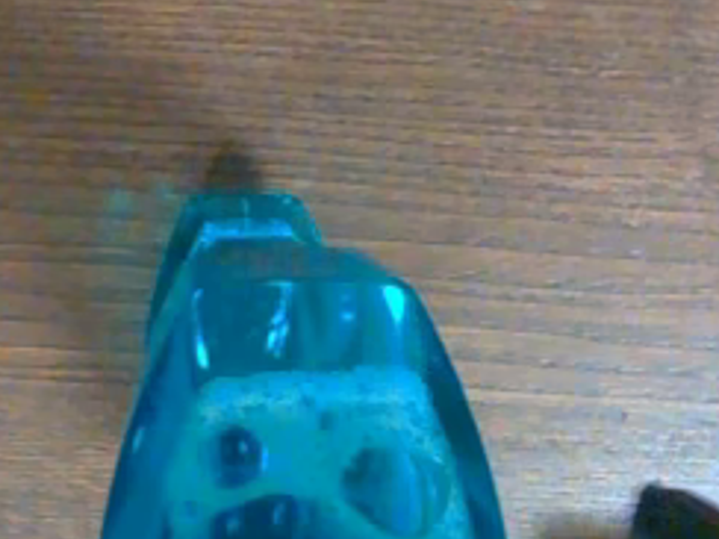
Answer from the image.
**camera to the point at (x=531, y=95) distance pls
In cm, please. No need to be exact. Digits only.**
22

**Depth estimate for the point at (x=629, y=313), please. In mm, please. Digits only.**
229

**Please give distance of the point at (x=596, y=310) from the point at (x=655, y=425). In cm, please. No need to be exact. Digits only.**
3

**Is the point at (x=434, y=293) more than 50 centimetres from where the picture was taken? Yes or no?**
No.

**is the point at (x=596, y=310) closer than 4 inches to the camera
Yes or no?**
No.

